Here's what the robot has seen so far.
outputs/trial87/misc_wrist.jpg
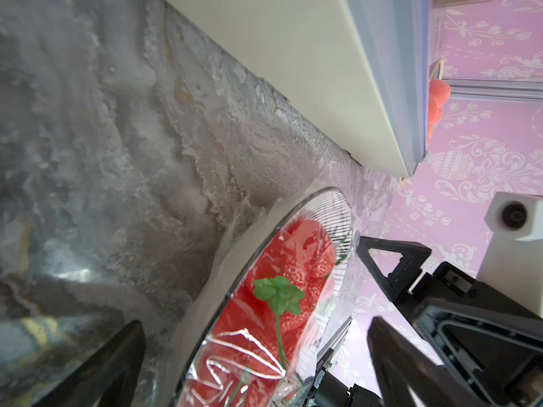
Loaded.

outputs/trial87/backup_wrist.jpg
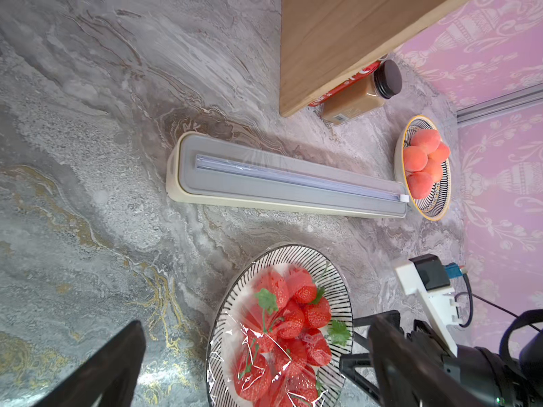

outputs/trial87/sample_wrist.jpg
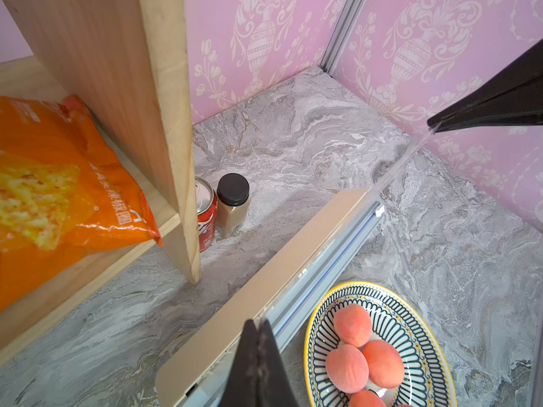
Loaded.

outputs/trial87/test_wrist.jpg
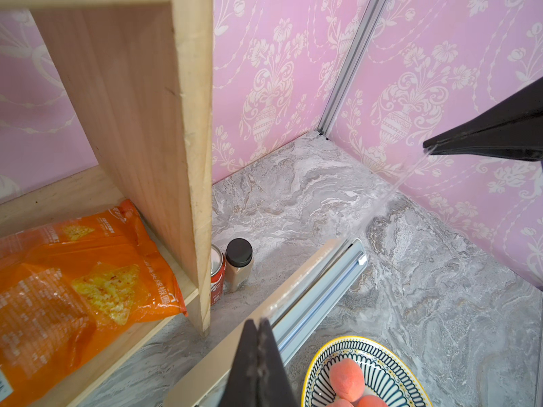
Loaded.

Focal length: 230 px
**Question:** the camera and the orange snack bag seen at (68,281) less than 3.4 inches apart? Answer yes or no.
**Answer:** no

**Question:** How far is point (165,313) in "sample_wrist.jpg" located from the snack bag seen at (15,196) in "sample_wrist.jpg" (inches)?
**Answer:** I'd say 10.5 inches.

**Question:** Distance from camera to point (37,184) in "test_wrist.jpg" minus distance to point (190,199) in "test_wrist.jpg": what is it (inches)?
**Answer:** It's 6.9 inches farther away.

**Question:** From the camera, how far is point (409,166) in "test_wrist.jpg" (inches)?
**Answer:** Estimated at 28.9 inches.

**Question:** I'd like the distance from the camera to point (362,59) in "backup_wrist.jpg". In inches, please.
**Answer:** Depth: 8.5 inches.

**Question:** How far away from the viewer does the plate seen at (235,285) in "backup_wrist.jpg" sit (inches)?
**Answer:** The depth is 9.6 inches.

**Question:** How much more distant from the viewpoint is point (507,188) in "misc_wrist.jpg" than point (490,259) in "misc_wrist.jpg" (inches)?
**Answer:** Roughly 16.9 inches.

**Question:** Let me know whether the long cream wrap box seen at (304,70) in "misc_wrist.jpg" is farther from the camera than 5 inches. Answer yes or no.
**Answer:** no

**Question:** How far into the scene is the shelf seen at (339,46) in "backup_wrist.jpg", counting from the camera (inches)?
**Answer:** I'd estimate 9.4 inches.

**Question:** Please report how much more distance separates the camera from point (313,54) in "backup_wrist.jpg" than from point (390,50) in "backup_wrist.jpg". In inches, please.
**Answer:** It's 2.7 inches deeper.

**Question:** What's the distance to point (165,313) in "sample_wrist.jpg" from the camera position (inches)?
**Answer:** I'd say 12.0 inches.

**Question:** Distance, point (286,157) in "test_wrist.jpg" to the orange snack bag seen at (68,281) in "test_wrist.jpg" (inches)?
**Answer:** Looks like 24.0 inches.

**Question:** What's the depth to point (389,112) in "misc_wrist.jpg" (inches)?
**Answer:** It's roughly 4.6 inches from the lens.

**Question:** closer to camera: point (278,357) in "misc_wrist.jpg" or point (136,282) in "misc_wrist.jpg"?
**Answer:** It's point (136,282) in "misc_wrist.jpg".

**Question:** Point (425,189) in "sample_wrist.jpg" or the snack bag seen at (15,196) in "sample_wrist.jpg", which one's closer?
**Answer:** Looks like the snack bag seen at (15,196) in "sample_wrist.jpg".

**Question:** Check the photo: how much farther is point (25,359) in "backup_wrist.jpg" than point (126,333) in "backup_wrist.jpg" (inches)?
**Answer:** My estimate is 3.3 inches.

